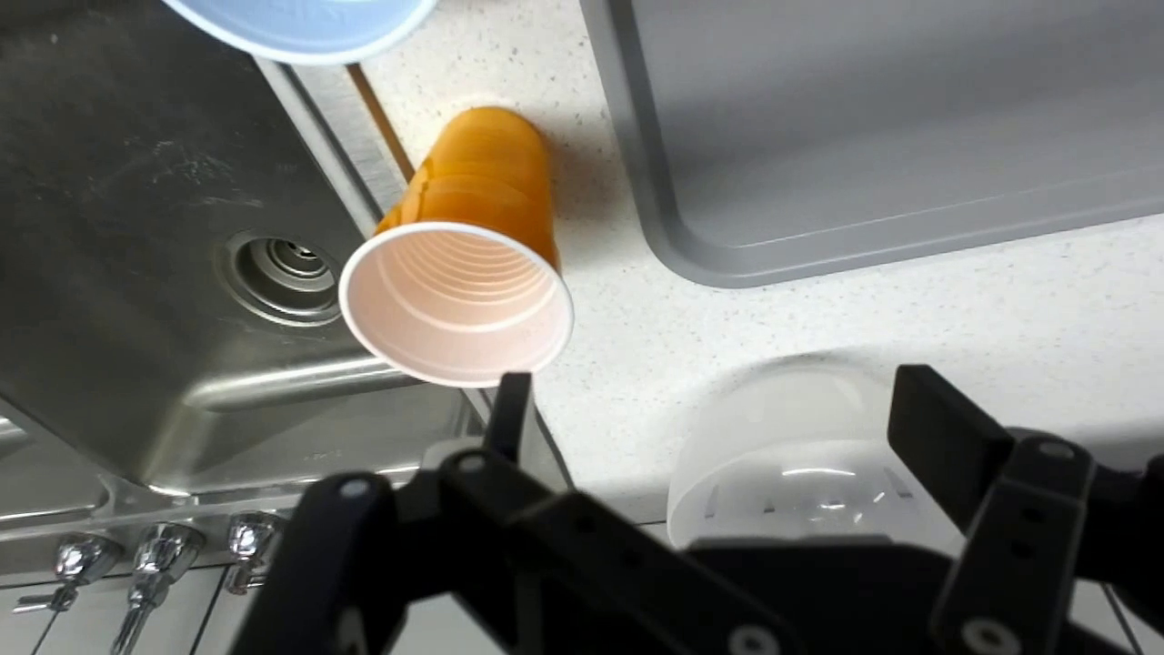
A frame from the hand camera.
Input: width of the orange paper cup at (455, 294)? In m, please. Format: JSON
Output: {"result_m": 0.084}
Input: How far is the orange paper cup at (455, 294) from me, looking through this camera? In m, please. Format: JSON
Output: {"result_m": 0.316}
